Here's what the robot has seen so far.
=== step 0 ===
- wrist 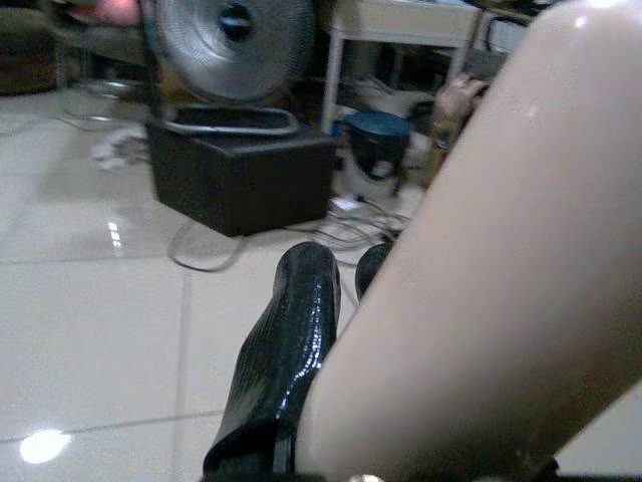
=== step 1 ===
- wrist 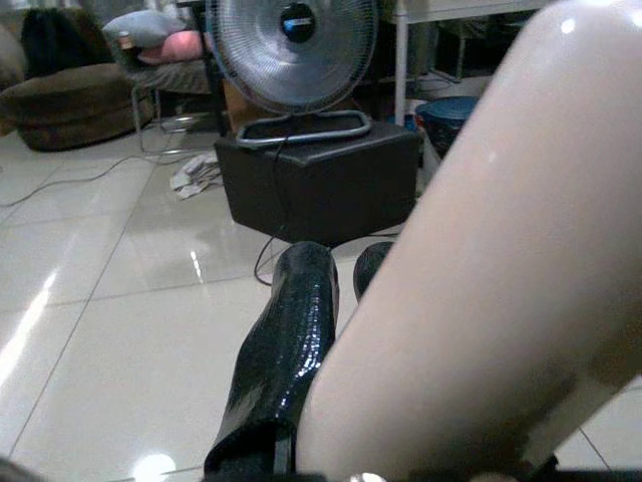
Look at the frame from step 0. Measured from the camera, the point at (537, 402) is 6.6 centimeters away.
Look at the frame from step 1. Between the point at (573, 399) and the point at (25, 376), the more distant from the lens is the point at (25, 376).
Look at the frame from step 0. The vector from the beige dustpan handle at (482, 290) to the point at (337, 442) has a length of 4.3 centimeters.
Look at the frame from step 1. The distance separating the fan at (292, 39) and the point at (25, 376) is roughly 98.1 centimeters.
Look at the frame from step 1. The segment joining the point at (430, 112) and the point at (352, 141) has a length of 32.4 centimeters.
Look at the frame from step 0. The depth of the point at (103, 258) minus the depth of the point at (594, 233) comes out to 104.0 centimeters.
